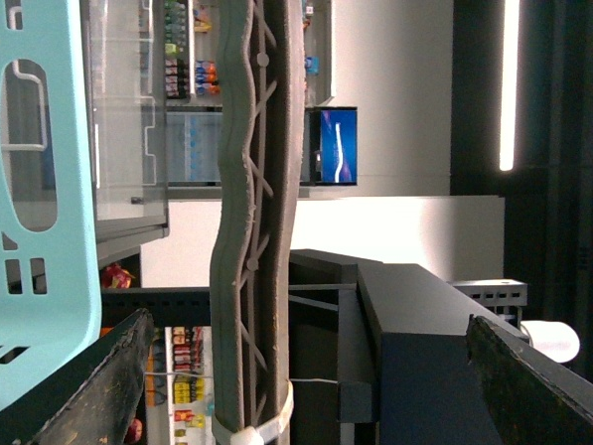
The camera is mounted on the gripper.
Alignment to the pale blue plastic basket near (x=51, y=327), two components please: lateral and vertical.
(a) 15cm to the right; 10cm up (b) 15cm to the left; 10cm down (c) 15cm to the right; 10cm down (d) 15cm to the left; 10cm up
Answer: b
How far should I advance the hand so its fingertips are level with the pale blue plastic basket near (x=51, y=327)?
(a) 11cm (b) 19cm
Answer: a
